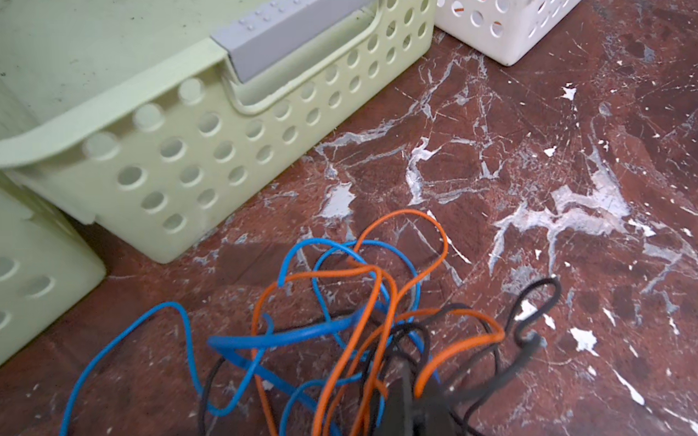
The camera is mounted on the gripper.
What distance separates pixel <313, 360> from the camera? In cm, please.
Roughly 15.4 cm
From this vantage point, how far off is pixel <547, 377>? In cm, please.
Roughly 13.8 cm
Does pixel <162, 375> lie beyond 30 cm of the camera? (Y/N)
N
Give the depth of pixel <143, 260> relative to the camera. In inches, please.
Roughly 7.2 in
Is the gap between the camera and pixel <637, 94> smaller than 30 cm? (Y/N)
Y
